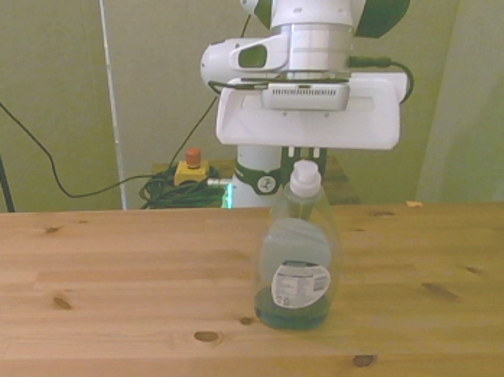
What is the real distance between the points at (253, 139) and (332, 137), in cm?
8.6
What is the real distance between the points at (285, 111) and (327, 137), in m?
0.054
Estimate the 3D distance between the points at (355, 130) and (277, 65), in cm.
10.8
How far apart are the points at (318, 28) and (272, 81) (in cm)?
7.0
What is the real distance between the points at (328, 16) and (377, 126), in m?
0.123
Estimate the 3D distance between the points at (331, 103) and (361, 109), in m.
0.032
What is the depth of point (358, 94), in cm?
59.6
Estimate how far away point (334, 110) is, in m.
0.610
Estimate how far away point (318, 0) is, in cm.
56.5
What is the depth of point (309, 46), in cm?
57.4
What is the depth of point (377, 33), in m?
0.672
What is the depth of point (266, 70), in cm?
60.0
